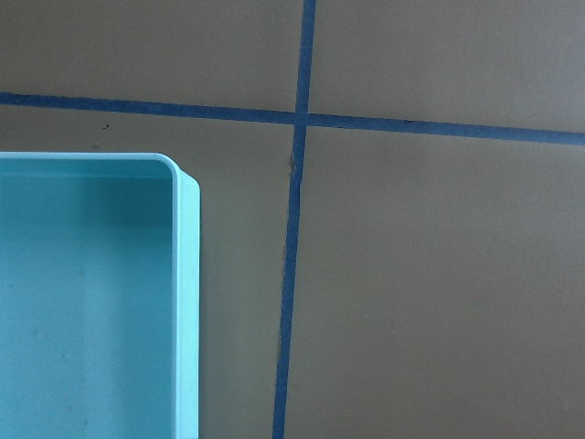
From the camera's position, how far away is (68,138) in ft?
1.16

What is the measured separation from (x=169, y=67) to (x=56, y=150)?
0.388ft

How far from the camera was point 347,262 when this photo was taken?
361 millimetres

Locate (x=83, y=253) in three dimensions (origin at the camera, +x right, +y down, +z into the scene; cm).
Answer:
(-17.7, 3.0, 35.6)

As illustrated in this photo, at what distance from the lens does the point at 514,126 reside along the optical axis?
14.02 inches

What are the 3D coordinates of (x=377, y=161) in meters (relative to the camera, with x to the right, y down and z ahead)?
(0.071, -0.048, 0.357)

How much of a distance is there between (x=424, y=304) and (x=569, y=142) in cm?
18.4

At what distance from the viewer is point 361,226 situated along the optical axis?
35.9 cm

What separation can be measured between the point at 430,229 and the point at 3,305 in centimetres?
36.9

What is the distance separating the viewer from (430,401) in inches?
14.44

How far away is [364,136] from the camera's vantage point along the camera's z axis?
35.5 centimetres

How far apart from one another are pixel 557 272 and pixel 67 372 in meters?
0.43

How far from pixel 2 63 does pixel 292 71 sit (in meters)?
0.24

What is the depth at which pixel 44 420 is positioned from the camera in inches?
14.22

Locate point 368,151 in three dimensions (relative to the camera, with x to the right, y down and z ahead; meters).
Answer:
(0.063, -0.056, 0.356)

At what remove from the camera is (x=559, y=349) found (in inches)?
14.39

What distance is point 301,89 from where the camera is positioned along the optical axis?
1.159 ft

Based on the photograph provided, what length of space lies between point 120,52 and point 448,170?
29.2 cm
